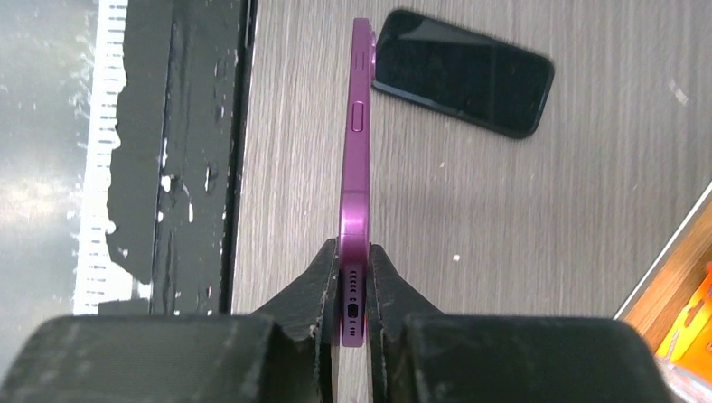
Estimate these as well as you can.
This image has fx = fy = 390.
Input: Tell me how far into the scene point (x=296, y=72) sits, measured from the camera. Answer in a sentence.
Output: The picture puts point (x=296, y=72) at a depth of 34.5 cm.
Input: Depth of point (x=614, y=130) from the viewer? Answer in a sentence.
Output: Point (x=614, y=130) is at a depth of 33.3 cm.
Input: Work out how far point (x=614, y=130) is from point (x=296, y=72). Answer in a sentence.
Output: As the crow flies, point (x=614, y=130) to point (x=296, y=72) is 28.2 cm.
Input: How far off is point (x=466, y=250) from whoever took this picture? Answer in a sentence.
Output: Along the camera's viewing axis, point (x=466, y=250) is 33.4 cm out.
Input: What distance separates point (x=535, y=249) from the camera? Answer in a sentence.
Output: Point (x=535, y=249) has a depth from the camera of 33.2 cm.
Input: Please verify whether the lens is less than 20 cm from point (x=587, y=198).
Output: no
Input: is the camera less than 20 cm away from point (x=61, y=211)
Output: no
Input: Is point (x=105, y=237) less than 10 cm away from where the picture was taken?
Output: no
